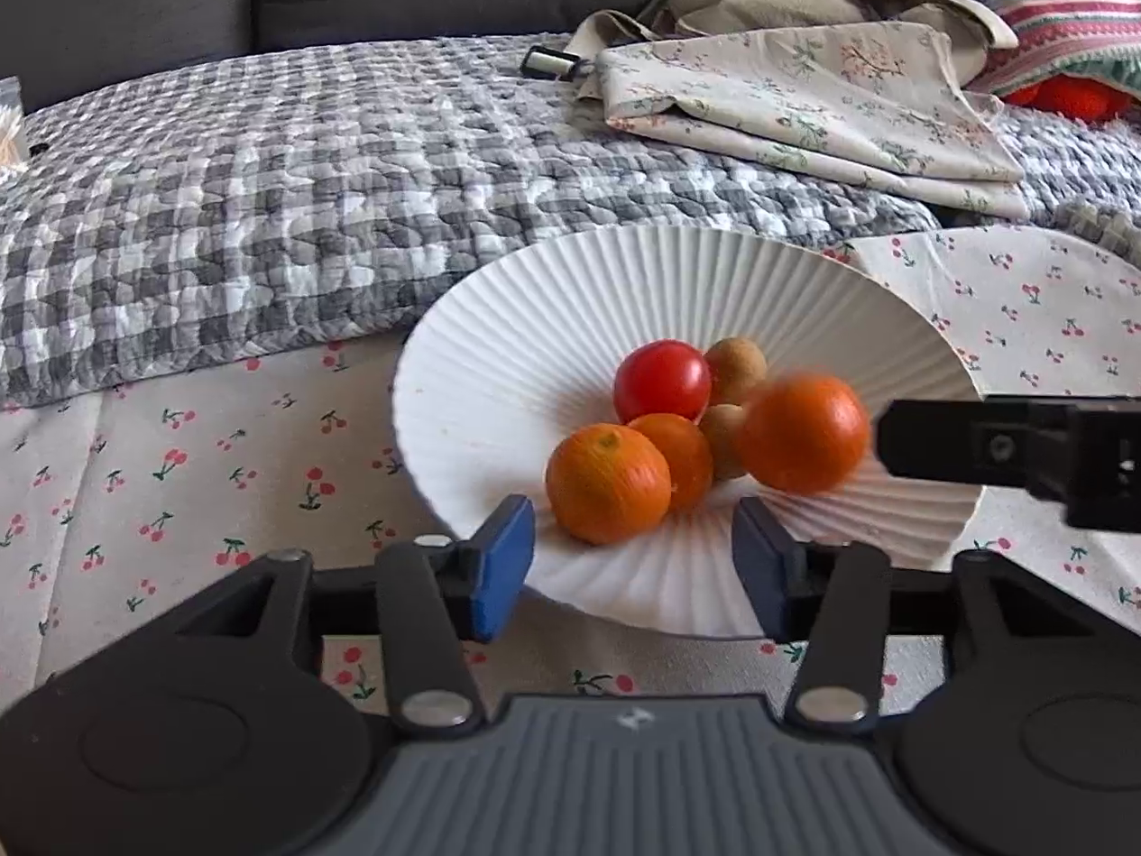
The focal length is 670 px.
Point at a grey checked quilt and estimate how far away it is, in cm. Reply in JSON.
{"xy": [279, 200], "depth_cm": 30.2}
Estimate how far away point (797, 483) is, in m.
0.202
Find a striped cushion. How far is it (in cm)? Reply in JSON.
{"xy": [1081, 17], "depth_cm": 49.8}
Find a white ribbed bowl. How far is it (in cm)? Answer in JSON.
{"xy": [514, 359], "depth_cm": 26.5}
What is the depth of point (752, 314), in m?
0.302
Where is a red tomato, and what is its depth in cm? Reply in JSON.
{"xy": [665, 375], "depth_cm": 24.8}
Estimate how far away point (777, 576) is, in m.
0.103
